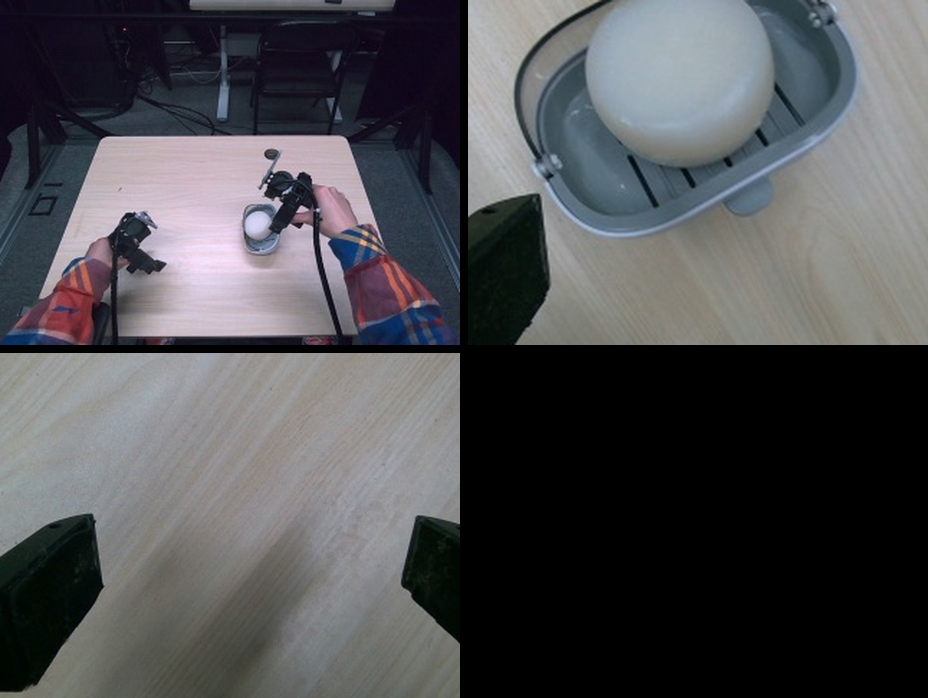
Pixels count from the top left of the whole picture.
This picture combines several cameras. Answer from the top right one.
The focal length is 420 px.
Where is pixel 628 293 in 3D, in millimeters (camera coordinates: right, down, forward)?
(-35, 62, 214)

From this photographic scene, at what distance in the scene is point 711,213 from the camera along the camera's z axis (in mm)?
215

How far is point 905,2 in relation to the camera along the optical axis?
0.215m

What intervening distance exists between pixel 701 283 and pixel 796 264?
5.1 cm

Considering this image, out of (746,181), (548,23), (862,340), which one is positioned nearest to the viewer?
(746,181)

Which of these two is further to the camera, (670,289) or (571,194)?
(670,289)

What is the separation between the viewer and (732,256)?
0.217 m

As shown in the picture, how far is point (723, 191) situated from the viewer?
14.6 centimetres

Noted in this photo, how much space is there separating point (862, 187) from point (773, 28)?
0.319ft

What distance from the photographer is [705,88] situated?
13.8 cm

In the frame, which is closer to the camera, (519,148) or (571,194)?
(571,194)

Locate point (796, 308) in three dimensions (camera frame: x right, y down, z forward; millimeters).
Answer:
(53, 73, 222)

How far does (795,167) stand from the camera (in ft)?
0.711

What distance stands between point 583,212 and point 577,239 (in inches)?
2.46

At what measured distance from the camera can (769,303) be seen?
22.1 cm

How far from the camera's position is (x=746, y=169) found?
14.8 cm

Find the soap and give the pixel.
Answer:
(680, 66)

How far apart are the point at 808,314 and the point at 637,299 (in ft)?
0.299
